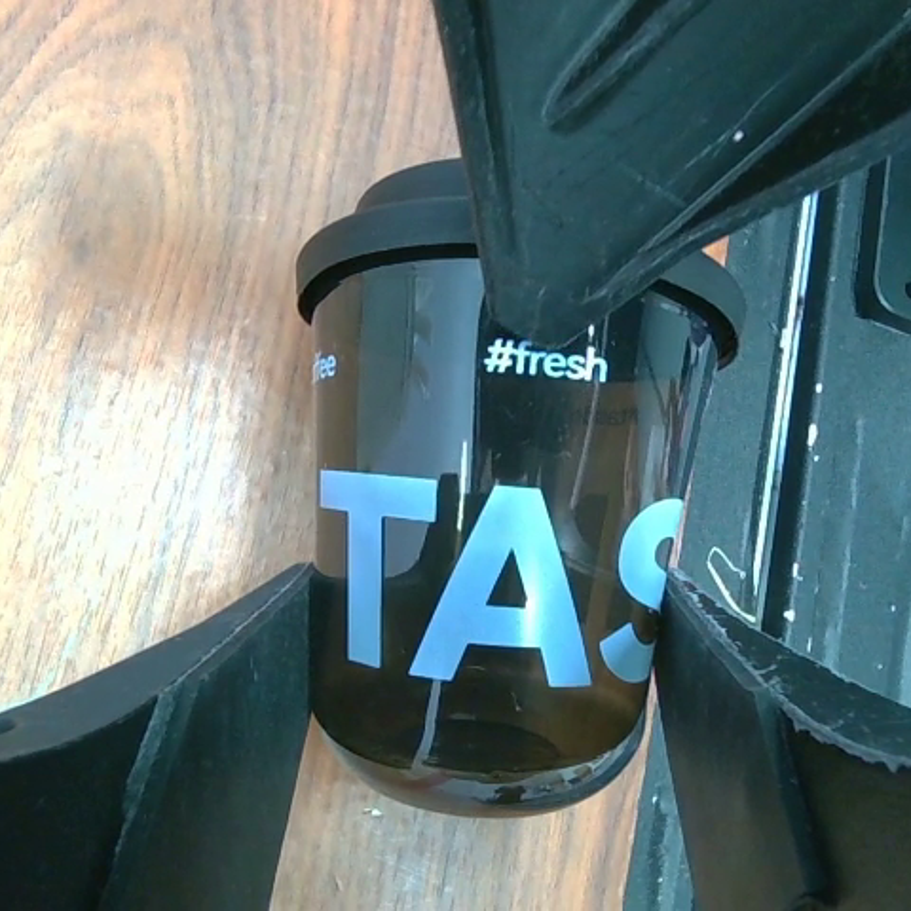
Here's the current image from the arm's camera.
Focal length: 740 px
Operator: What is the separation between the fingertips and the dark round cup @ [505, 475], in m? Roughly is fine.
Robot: About 0.04 meters straight-line.
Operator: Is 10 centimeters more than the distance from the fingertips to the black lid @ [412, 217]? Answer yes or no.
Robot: Yes.
